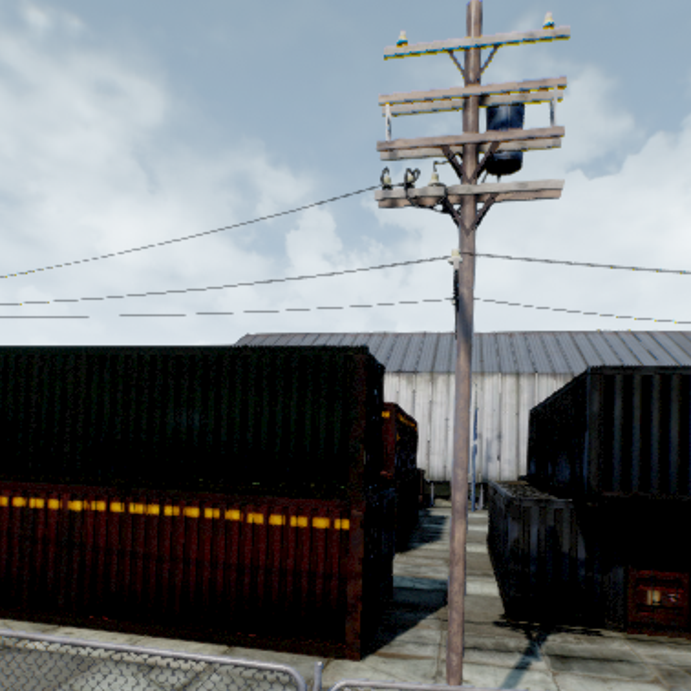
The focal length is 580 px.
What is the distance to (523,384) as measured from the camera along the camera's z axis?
49702mm

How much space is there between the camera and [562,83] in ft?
26.2

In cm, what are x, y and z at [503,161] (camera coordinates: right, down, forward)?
(211, -237, 835)

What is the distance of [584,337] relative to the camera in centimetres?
5896

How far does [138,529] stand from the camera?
1167 centimetres

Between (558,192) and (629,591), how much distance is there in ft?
32.7

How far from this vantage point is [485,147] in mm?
8289

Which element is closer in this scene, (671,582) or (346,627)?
(346,627)

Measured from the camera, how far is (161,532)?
11560 millimetres

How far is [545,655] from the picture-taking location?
438 inches

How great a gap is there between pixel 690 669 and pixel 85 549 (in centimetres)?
1242

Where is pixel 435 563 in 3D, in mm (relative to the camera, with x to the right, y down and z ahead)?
(3348, 8128, 20699)

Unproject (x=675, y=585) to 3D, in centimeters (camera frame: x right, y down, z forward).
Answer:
(757, 556, 1295)

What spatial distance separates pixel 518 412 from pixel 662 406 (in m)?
37.5

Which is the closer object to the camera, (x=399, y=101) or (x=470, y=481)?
(x=399, y=101)

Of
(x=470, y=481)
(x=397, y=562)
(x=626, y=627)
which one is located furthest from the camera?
(x=470, y=481)

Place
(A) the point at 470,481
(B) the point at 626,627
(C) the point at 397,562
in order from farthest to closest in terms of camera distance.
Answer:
(A) the point at 470,481, (C) the point at 397,562, (B) the point at 626,627

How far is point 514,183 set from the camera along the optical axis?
25.7 feet

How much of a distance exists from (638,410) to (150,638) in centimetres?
1118

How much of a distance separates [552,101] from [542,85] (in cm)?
33

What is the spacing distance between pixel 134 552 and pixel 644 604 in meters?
11.5

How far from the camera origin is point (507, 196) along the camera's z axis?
8100 mm
